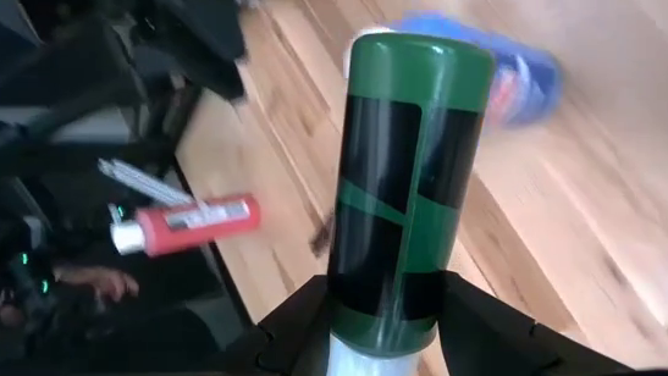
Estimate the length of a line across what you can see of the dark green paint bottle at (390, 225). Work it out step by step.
True size ~ 3.1 cm
Opposite edges: (335, 217), (454, 236)
Size in pixels = sqrt((454 - 335)**2 + (236 - 217)**2) = 121 px
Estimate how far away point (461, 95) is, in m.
0.09
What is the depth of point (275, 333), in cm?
7.0
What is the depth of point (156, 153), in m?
0.63
